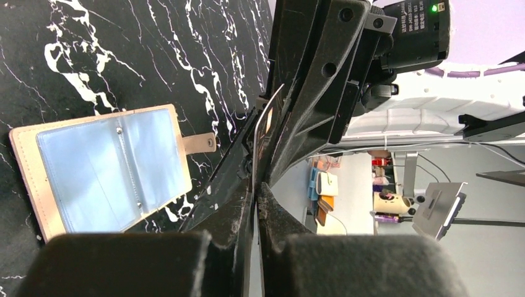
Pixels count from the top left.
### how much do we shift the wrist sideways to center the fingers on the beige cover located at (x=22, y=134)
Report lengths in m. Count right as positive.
-0.151

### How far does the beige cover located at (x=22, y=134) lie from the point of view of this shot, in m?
0.172

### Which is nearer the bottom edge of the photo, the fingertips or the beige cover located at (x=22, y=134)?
the fingertips

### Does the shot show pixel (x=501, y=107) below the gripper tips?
no

